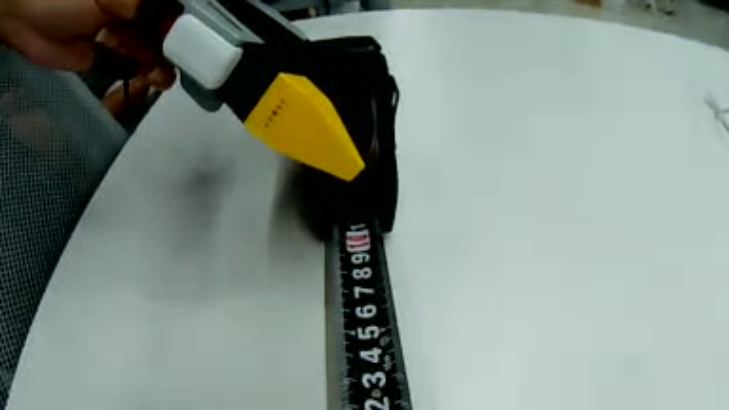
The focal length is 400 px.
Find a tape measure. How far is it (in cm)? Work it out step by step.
Pixel: (365, 338)
Edge pixels: (333, 354), (400, 343)
Size in pixels = sqrt((400 - 333)**2 + (354 - 343)**2) = 68 px
True size ~ 2.3 cm
Depth = focal length * true size / size in pixels = 400 * 2.3 / 68 = 13.5 cm
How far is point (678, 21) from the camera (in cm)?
278.6
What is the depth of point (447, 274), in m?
0.186
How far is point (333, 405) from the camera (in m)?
0.143
